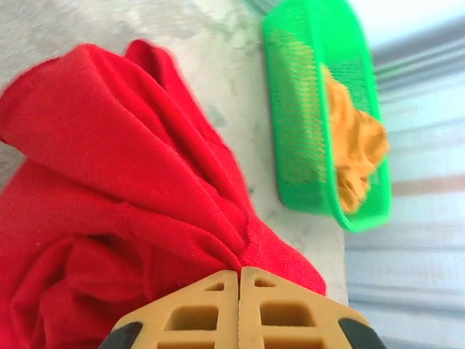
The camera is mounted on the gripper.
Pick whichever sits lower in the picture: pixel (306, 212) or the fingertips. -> The fingertips.
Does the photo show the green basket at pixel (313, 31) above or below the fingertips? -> Above.
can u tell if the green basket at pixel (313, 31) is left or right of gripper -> Right.
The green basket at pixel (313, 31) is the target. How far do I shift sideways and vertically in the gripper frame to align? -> 9.4 centimetres right / 5.3 centimetres up.
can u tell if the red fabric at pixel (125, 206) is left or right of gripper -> Left.
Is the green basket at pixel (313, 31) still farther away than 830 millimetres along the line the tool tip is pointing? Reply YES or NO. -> NO.
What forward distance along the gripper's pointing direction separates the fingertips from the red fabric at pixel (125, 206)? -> About 2.4 centimetres.
